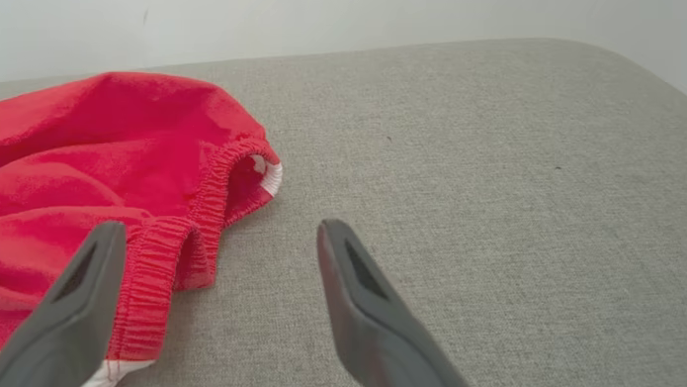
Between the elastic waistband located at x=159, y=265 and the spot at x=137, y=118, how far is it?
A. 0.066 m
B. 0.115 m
B
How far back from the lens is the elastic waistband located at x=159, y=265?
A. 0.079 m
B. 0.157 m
B
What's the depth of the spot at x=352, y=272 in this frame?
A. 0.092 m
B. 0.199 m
A
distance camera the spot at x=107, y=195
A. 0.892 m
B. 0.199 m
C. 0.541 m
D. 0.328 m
B
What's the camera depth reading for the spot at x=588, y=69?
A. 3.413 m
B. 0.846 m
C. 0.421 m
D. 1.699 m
C
